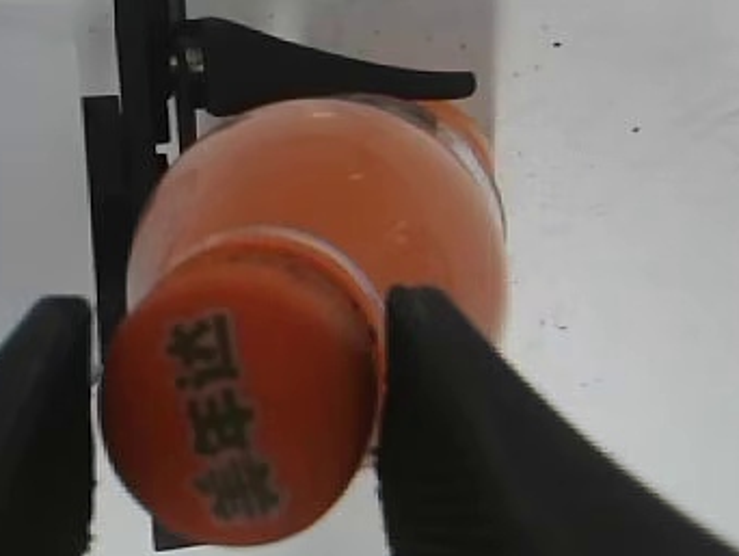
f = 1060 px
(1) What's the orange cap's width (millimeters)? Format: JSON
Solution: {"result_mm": 30}
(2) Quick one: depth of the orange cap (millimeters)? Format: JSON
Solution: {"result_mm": 105}
